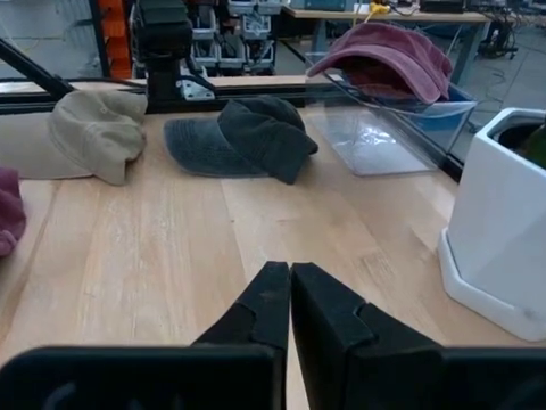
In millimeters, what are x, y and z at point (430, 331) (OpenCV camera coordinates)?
(121, 98, 290)

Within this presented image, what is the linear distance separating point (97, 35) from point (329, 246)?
2509 millimetres

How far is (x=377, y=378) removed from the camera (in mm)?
51

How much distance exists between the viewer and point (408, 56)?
434mm

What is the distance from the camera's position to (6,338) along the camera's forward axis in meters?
0.252

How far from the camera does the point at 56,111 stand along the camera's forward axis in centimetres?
43.3

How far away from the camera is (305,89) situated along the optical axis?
2.248 feet

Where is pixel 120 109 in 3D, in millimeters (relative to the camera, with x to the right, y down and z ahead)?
(-213, -132, 503)

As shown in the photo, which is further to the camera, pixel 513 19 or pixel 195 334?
pixel 513 19

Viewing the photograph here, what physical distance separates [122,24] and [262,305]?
2.683 metres

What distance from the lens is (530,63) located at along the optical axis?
12.465 feet

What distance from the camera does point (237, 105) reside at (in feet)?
1.607

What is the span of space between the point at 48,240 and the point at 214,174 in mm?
193

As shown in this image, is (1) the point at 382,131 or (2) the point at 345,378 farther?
(1) the point at 382,131

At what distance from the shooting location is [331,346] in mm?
68

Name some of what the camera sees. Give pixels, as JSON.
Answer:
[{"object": "clear bin", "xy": [386, 125]}]

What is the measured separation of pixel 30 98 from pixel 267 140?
0.411 meters

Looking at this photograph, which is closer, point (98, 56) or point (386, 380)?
point (386, 380)
